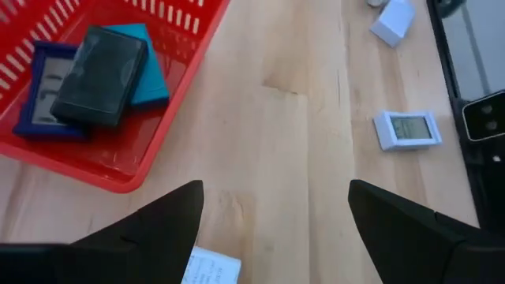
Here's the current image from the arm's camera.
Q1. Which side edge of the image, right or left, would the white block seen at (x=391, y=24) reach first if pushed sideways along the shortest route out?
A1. Right.

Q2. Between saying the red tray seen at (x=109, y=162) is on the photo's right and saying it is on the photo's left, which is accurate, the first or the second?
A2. The second.

